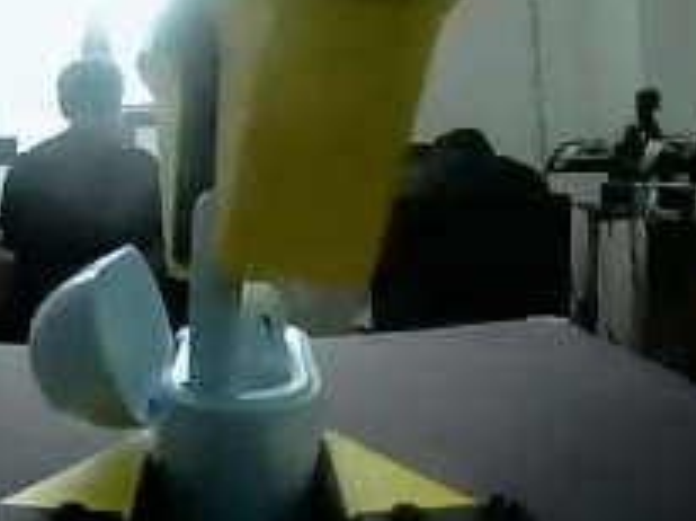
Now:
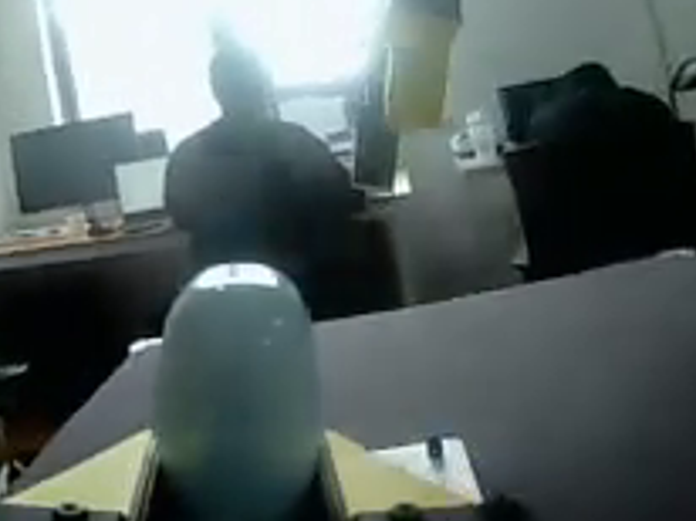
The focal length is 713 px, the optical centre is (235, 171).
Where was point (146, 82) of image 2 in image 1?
[8, 88]
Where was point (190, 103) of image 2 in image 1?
[41, 113]
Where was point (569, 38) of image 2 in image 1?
[449, 106]
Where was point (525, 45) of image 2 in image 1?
hidden
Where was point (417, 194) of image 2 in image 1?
hidden
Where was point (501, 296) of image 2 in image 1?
[340, 342]
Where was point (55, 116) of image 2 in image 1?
out of view
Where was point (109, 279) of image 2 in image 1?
out of view
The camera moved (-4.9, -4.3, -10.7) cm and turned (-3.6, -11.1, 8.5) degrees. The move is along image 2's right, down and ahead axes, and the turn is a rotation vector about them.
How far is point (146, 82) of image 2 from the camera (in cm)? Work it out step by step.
Same point in image 1: (8, 88)
Lens distortion: too large to triangulate
Depth by eye ≈ 303.9 cm
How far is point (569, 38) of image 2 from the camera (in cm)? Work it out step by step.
Same point in image 1: (449, 106)
Lens distortion: too large to triangulate
Depth by eye ≈ 269.3 cm
